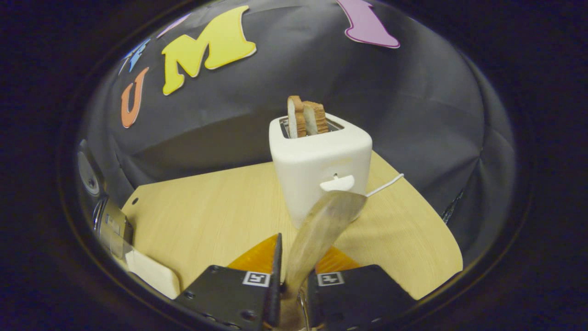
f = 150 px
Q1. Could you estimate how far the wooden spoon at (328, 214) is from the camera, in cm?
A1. Roughly 7.6 cm from the viewpoint.

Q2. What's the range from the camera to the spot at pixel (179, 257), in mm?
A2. 202 mm.

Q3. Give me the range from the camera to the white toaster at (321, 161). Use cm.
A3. 15.7 cm.

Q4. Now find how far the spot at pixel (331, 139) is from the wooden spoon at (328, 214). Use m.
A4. Somewhere around 0.122 m.

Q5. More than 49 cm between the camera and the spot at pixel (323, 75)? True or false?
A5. False

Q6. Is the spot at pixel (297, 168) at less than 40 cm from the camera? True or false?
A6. True

